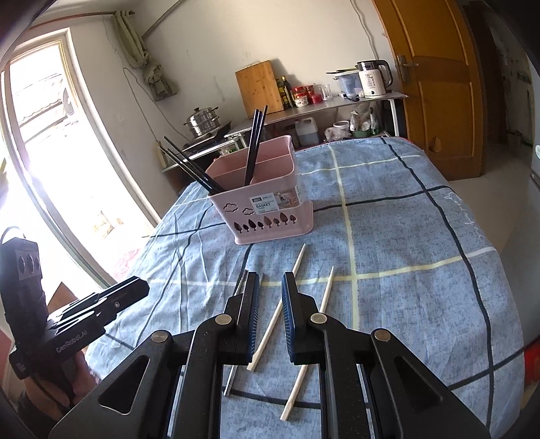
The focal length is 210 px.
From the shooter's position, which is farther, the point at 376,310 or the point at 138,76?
the point at 138,76

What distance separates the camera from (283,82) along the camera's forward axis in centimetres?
130.6

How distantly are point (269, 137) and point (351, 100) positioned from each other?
2.357 ft

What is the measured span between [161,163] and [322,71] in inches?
58.22

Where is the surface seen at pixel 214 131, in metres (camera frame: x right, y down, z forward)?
(-0.387, -0.681, 1.347)

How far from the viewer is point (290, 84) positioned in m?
1.350

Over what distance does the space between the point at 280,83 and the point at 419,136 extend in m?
1.099

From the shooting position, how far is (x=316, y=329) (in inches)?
2.85

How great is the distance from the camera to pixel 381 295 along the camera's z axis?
0.208m

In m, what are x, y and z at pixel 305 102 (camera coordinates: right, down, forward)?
(0.271, -0.906, 1.310)

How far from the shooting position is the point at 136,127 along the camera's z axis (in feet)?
4.095

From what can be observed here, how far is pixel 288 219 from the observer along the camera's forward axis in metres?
0.333

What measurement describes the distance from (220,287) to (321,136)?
1.522 meters

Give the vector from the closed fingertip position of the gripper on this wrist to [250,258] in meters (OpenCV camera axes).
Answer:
(-0.031, 0.015, 0.209)

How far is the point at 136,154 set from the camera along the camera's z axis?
50.12 inches

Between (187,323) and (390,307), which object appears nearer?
(390,307)

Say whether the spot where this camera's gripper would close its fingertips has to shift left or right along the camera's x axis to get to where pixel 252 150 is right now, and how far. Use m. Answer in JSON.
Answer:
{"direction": "left", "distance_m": 0.023}

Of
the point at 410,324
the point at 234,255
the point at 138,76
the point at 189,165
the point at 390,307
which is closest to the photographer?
the point at 410,324

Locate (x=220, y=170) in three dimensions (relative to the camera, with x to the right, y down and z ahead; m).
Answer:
(-0.091, -0.105, 0.372)

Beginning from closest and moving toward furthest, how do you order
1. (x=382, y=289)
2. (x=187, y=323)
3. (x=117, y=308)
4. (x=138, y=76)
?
1. (x=117, y=308)
2. (x=382, y=289)
3. (x=187, y=323)
4. (x=138, y=76)

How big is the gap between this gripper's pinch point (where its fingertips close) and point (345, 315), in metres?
0.134

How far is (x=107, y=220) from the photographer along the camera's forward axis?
326.5cm

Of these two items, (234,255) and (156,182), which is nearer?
(234,255)

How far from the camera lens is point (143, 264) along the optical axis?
0.454 meters

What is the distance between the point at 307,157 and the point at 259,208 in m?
0.308

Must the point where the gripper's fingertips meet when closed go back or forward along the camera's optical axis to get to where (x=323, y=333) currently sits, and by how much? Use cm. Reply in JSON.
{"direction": "back", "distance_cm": 6.0}

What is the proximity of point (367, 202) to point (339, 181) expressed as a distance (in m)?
0.101
